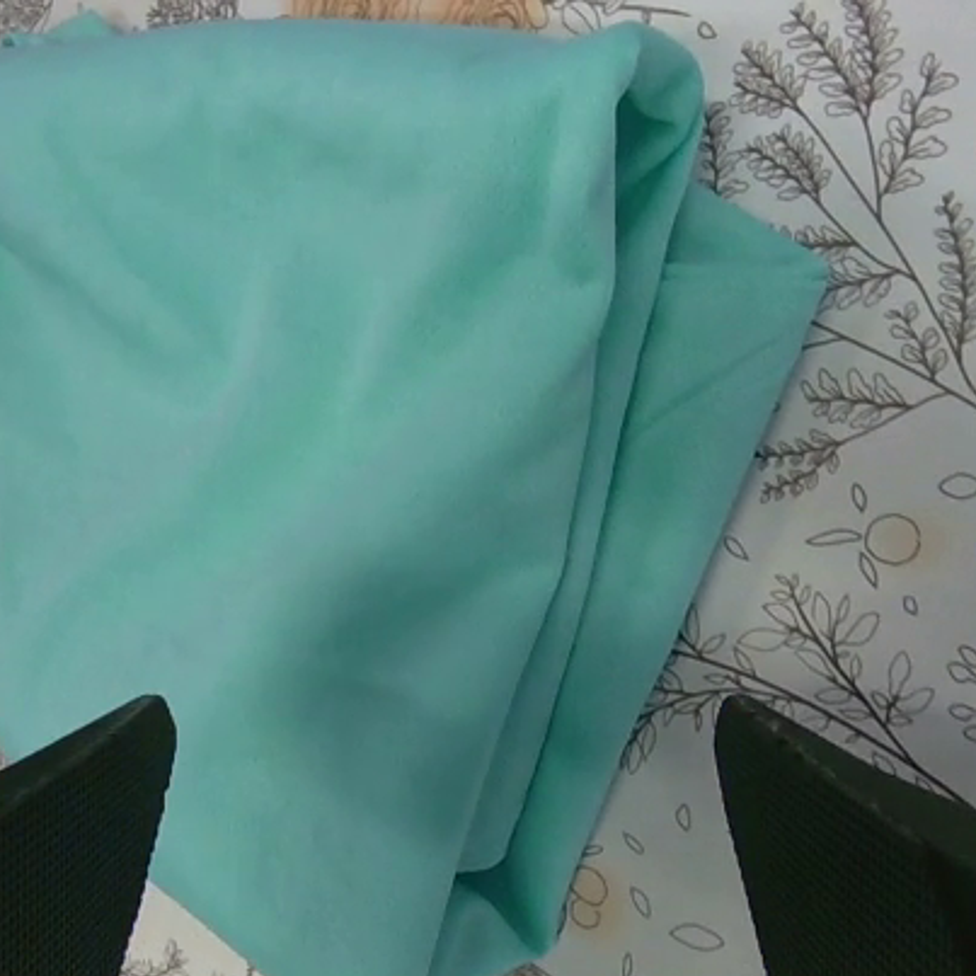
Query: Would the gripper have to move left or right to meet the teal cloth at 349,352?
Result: left
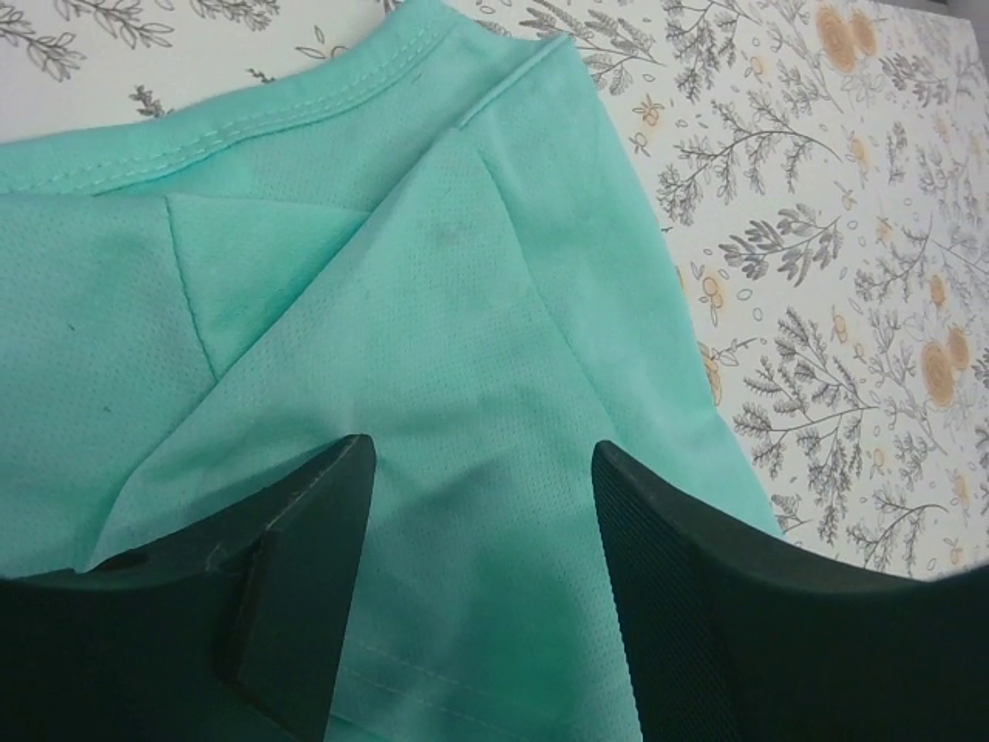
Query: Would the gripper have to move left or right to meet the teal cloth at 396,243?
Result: left
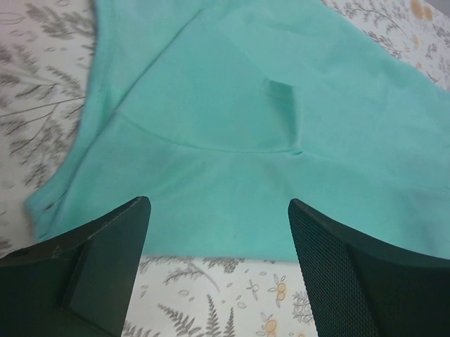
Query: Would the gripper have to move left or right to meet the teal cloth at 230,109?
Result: right
